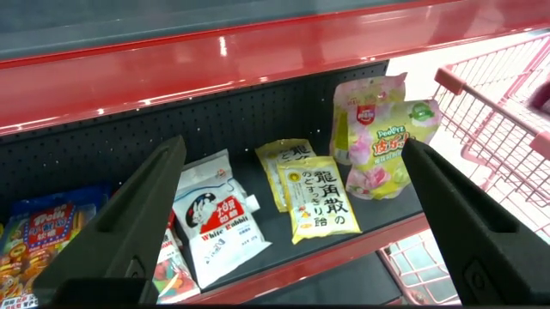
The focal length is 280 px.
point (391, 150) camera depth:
0.53 meters
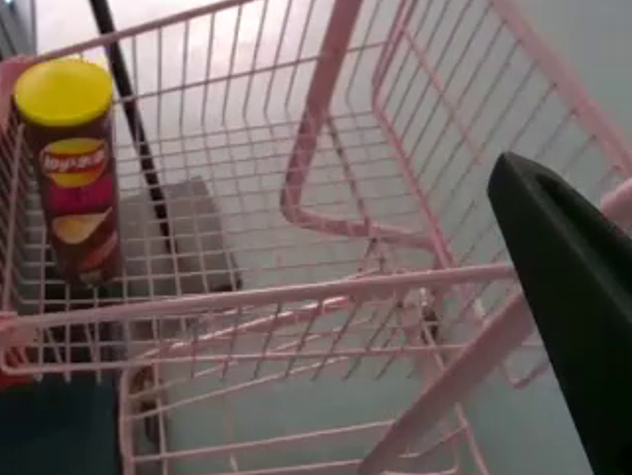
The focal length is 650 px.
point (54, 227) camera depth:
0.50 meters
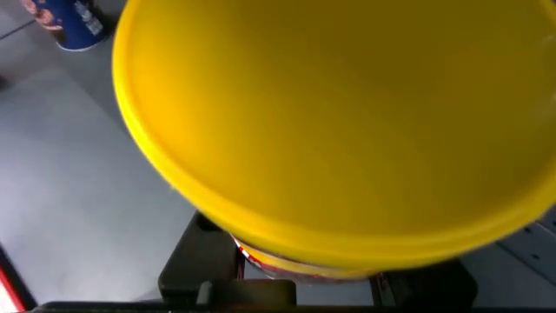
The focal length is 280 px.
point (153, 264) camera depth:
0.23 meters
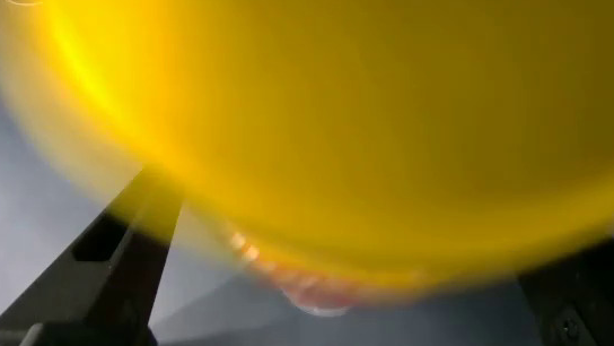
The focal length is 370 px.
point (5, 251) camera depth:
0.23 meters
